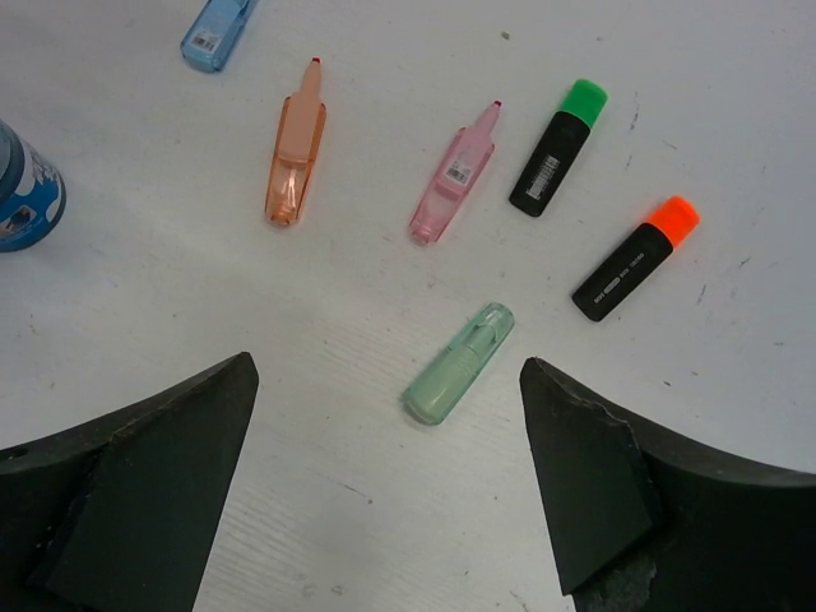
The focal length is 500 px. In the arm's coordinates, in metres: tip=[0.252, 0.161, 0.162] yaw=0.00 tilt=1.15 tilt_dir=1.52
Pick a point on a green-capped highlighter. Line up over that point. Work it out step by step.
Green-capped highlighter: at (431, 395)
Going straight down, the gripper lands at: (365, 405)
Gap right in the image ≈ 0.037 m
Gap up in the image ≈ 0.005 m
Image right, in the arm's axes = (cos(yaw), sin(yaw)) = (cos(0.00), sin(0.00)) = (1.000, 0.000)
Image up, in the arm's axes = (-sin(yaw), cos(yaw)) = (0.000, 1.000)
Move = gap right · image right + gap up · image up = 0.037 · (1.000, 0.000) + 0.005 · (0.000, 1.000) = (0.037, 0.005) m
Goal = tip + move = (0.252, 0.161) + (0.037, 0.005) = (0.289, 0.166) m
Length of the move = √(0.037² + 0.005²) = 0.037 m
Lined up before the move (within 0.02 m)? 0.037 ≥ 0.02, so no
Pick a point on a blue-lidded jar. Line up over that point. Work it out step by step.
Blue-lidded jar: at (32, 190)
Going straight down, the gripper lands at: (365, 405)
Gap right in the image ≈ -0.181 m
Gap up in the image ≈ 0.105 m
Image right, in the arm's axes = (cos(yaw), sin(yaw)) = (cos(0.00), sin(0.00)) = (1.000, 0.000)
Image up, in the arm's axes = (-sin(yaw), cos(yaw)) = (0.000, 1.000)
Move = gap right · image right + gap up · image up = -0.181 · (1.000, 0.000) + 0.105 · (0.000, 1.000) = (-0.181, 0.105) m
Goal = tip + move = (0.252, 0.161) + (-0.181, 0.105) = (0.071, 0.266) m
Length of the move = √((-0.181)² + 0.105²) = 0.209 m
Lined up before the move (within 0.02 m)? 0.209 ≥ 0.02, so no
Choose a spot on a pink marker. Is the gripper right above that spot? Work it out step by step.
Pink marker: at (472, 147)
Going straight down, the gripper lands at: (365, 405)
Gap right in the image ≈ 0.063 m
Gap up in the image ≈ 0.164 m
Image right, in the arm's axes = (cos(yaw), sin(yaw)) = (cos(0.00), sin(0.00)) = (1.000, 0.000)
Image up, in the arm's axes = (-sin(yaw), cos(yaw)) = (0.000, 1.000)
Move = gap right · image right + gap up · image up = 0.063 · (1.000, 0.000) + 0.164 · (0.000, 1.000) = (0.063, 0.164) m
Goal = tip + move = (0.252, 0.161) + (0.063, 0.164) = (0.315, 0.325) m
Length of the move = √(0.063² + 0.164²) = 0.176 m
Lined up (within 0.02 m)? 0.176 ≥ 0.02, so no
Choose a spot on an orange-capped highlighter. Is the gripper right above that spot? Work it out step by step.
Orange-capped highlighter: at (298, 130)
Going straight down, the gripper lands at: (365, 405)
Gap right in the image ≈ -0.047 m
Gap up in the image ≈ 0.165 m
Image right, in the arm's axes = (cos(yaw), sin(yaw)) = (cos(0.00), sin(0.00)) = (1.000, 0.000)
Image up, in the arm's axes = (-sin(yaw), cos(yaw)) = (0.000, 1.000)
Move = gap right · image right + gap up · image up = -0.047 · (1.000, 0.000) + 0.165 · (0.000, 1.000) = (-0.047, 0.165) m
Goal = tip + move = (0.252, 0.161) + (-0.047, 0.165) = (0.205, 0.326) m
Length of the move = √((-0.047)² + 0.165²) = 0.172 m
Lined up (within 0.02 m)? 0.172 ≥ 0.02, so no
